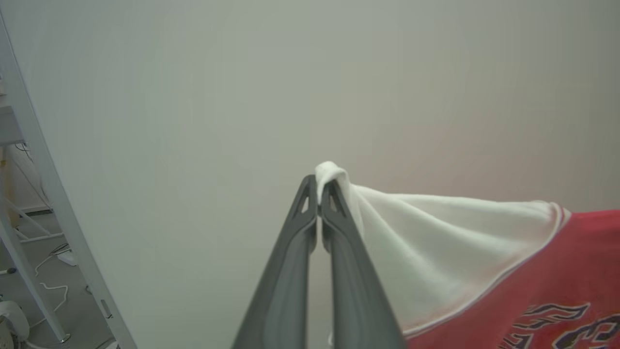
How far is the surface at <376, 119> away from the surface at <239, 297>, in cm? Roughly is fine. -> 25 cm
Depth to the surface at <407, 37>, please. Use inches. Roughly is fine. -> 8 in
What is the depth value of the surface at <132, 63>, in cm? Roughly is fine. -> 21 cm
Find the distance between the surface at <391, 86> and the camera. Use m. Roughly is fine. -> 0.22 m
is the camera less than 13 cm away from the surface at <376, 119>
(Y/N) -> N
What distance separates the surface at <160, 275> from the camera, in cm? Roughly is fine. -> 26 cm
